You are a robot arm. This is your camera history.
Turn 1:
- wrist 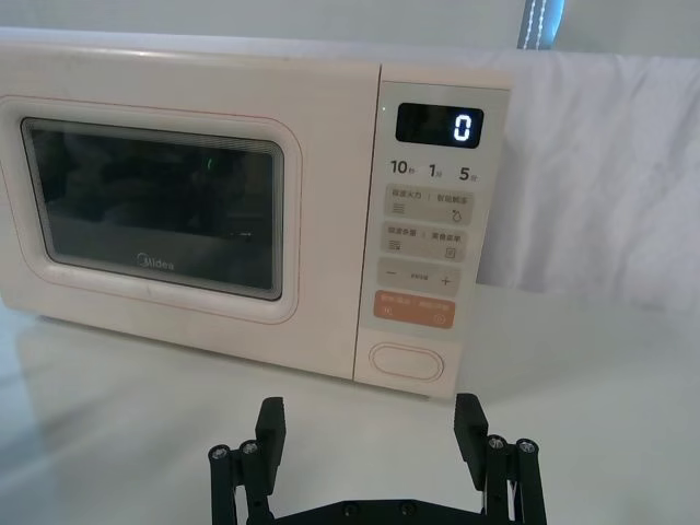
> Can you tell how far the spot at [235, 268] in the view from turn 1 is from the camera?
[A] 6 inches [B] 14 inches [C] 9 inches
B
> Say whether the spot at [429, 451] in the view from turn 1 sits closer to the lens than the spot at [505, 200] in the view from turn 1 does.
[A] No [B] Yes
B
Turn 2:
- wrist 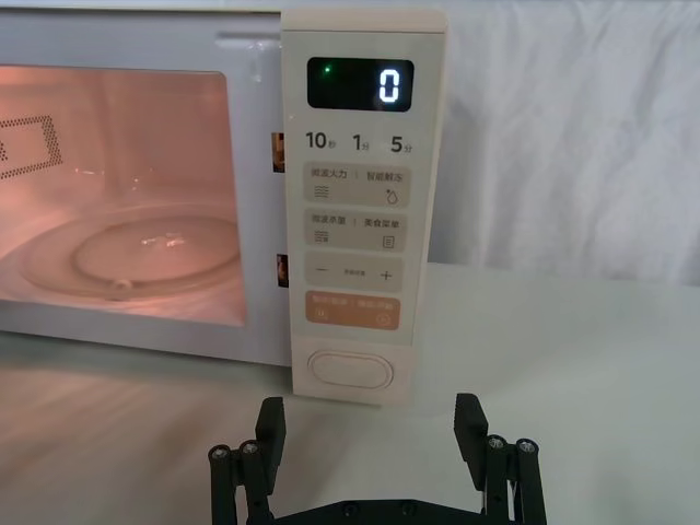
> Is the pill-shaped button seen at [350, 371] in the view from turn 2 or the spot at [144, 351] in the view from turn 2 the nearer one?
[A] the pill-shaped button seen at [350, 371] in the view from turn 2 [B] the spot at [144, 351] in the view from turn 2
A
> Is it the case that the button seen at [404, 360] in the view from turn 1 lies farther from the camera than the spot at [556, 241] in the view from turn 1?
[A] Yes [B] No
B
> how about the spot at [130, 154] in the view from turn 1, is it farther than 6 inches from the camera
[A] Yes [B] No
A
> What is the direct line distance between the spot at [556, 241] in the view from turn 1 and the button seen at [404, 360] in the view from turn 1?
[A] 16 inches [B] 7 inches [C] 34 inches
A
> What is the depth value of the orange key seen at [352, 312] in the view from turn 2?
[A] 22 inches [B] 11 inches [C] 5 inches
B
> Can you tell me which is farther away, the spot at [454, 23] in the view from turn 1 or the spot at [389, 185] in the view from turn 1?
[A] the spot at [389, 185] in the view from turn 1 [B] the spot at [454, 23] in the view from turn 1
B
